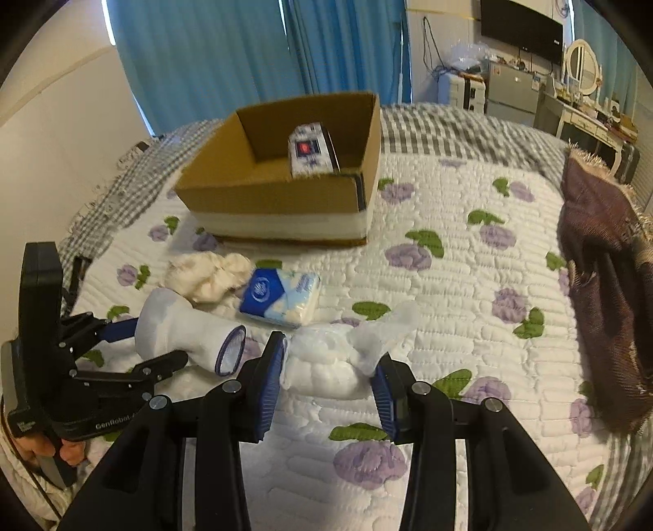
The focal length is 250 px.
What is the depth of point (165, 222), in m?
0.389
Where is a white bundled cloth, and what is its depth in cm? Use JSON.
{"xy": [327, 364], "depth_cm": 10.4}
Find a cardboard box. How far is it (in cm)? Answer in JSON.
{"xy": [282, 192], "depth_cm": 21.9}
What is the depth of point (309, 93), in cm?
176.7
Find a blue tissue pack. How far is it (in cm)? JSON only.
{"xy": [282, 298], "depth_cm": 23.2}
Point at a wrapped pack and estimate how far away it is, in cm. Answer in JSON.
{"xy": [312, 149], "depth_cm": 24.9}
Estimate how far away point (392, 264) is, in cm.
25.0
